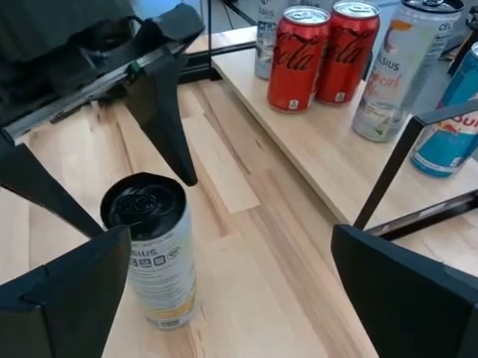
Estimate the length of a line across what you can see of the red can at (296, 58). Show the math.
True size ≈ 5.7 cm
Opposite edges: (274, 55), (320, 62)
Apparent size = sqrt((320 - 274)^2 + (62 - 55)^2) = 47 px
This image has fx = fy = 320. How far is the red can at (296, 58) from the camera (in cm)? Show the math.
Depth = focal length * true size / apparent size = 320 * 5.7 / 47 = 38.8 cm
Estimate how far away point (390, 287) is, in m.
0.078
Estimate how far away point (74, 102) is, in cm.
17.5
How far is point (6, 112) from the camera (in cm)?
15.6
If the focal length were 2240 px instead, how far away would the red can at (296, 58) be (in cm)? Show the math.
Depth = focal length * true size / apparent size = 2240 * 5.7 / 47 = 271.7 cm
